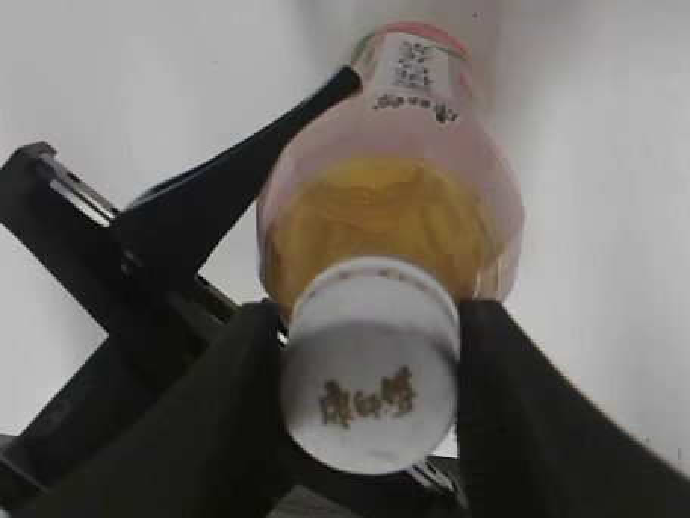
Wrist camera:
Give me the depth of the cap @ 371,386.
=> 113 mm.
the depth at the spot at pixel 350,0?
=> 322 mm.
How far would I have to move to get from the cap @ 371,386 to the spot at pixel 155,21 in a straight line?
=> 313 mm.
How far from the camera would you say the spot at pixel 678,500 is?
=> 69 mm.
